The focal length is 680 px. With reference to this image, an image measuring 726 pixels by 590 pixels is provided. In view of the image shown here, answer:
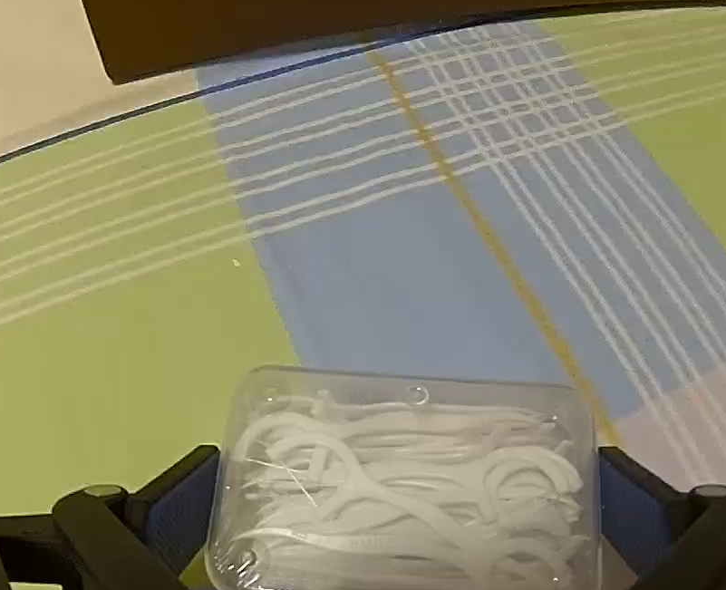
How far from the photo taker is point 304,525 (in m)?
0.122

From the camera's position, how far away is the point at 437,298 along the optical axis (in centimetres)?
20.0

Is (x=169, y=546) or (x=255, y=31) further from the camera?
(x=255, y=31)

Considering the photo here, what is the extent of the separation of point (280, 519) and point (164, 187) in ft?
0.450

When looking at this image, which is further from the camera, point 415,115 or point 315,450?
point 415,115

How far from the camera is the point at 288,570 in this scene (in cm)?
11.7

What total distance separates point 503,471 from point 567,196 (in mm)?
122

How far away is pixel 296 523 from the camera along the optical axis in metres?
0.123

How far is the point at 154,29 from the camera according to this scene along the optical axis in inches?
9.02

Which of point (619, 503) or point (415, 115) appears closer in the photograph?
point (619, 503)

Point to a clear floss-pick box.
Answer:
(407,503)

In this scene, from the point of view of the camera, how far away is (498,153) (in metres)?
0.229

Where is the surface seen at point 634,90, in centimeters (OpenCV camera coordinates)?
(10.9, -8.3, 24.8)

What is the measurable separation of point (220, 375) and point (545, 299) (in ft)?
0.322

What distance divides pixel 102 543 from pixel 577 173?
195 millimetres

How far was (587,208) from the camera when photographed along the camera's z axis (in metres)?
0.216

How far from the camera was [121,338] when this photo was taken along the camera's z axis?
0.193 m

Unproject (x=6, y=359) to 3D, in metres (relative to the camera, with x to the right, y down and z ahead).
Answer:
(-0.111, 0.020, 0.189)
